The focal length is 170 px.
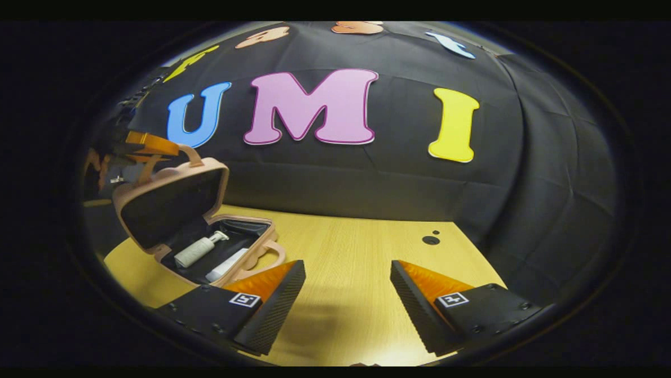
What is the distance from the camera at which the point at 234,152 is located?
49.1 cm

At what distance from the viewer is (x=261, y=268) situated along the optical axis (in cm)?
31.3

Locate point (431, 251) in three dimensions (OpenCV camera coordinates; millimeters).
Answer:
(268, 192, 388)

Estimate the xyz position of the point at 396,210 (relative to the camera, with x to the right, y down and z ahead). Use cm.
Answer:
(20.7, 8.1, 55.2)

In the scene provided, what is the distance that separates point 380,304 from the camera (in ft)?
0.773

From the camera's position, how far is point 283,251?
355 millimetres

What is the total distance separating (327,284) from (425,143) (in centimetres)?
49.4

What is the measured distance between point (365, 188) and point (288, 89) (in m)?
0.428

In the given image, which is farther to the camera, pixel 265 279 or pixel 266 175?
pixel 266 175

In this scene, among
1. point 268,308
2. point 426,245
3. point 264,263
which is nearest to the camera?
point 268,308

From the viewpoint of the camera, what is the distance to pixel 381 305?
0.234 metres

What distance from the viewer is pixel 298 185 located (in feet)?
1.763

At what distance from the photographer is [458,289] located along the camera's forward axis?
65mm

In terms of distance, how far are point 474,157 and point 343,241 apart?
55.5 centimetres

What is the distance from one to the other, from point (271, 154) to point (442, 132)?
1.743 feet

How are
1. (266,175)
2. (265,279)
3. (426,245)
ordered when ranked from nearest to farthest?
(265,279), (426,245), (266,175)

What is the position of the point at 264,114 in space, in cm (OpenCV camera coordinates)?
(-21.7, -26.1, 43.0)

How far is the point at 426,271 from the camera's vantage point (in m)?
0.104

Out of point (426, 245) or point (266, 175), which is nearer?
point (426, 245)

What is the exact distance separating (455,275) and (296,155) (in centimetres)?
57.6

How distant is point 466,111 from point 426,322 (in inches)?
25.25

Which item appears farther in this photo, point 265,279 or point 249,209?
point 249,209

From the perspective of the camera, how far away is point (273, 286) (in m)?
0.089
